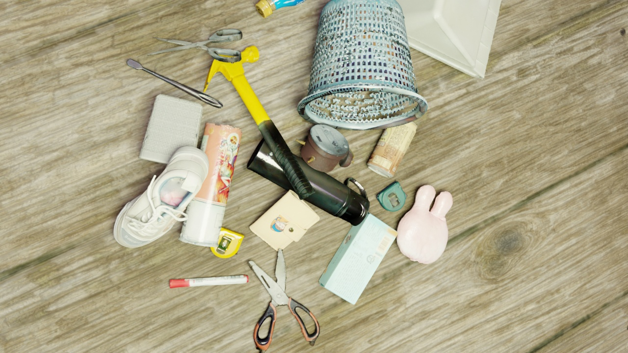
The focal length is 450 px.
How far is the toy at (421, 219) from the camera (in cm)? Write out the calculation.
Edge pixels: (424, 185), (424, 264)
True size across the line of sight ≈ 16.3 cm
Size in pixels = 264 - 185 = 79 px
Distance from the camera = focal length * true size / size in pixels = 450 * 16.3 / 79 = 92.8 cm
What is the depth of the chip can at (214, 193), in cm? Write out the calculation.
Edge pixels: (224, 125), (197, 245)
True size across the line of sight ≈ 22.2 cm
Size in pixels = sqrt((224 - 197)^2 + (245 - 125)^2) = 123 px
Distance from the camera = focal length * true size / size in pixels = 450 * 22.2 / 123 = 81.2 cm
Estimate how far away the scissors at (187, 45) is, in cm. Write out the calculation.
Edge pixels: (148, 54), (241, 59)
True size across the line of sight ≈ 16.3 cm
Size in pixels = sqrt((241 - 148)^2 + (59 - 54)^2) = 93 px
Distance from the camera = focal length * true size / size in pixels = 450 * 16.3 / 93 = 78.9 cm
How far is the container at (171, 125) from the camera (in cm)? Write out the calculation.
Edge pixels: (180, 98), (163, 163)
True size across the line of sight ≈ 11.8 cm
Size in pixels = sqrt((180 - 163)^2 + (163 - 98)^2) = 67 px
Distance from the camera = focal length * true size / size in pixels = 450 * 11.8 / 67 = 79.3 cm
